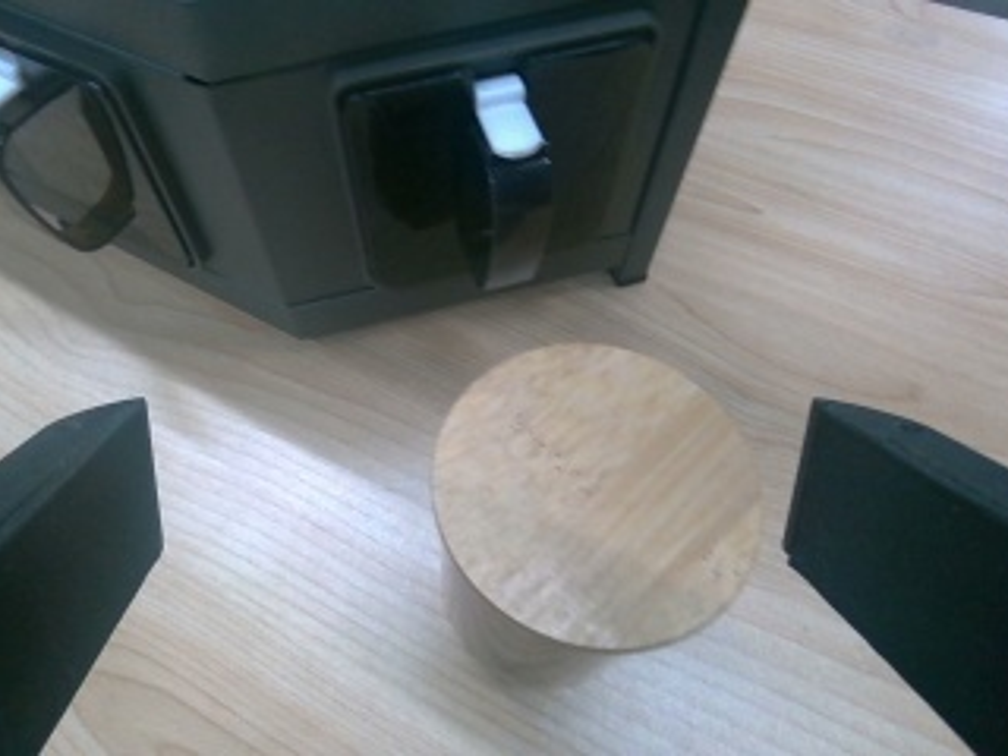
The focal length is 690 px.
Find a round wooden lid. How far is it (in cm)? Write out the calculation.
Location: (596, 467)
Endpoints: (436, 497), (757, 497)
Apparent span = 757 - 436 = 321 px
Real span ~ 6.0 cm
Distance from the camera = focal length * real span / apparent span = 690 * 6.0 / 321 = 12.9 cm
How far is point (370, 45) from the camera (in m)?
0.151
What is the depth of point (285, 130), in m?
0.165
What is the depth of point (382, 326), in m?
0.256
